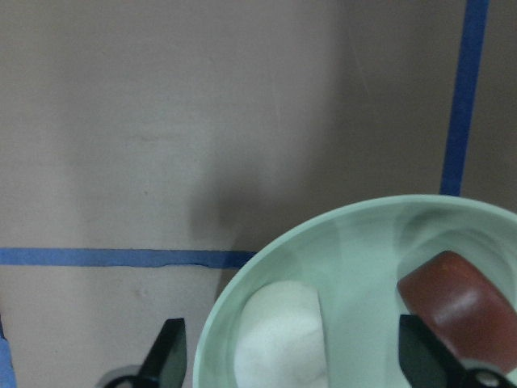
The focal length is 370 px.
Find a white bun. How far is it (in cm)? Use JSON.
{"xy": [279, 339], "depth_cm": 15.7}
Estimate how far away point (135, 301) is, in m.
0.20
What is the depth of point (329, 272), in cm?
18.6
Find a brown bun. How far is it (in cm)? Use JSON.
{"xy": [456, 303], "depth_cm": 16.1}
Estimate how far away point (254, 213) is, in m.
0.19
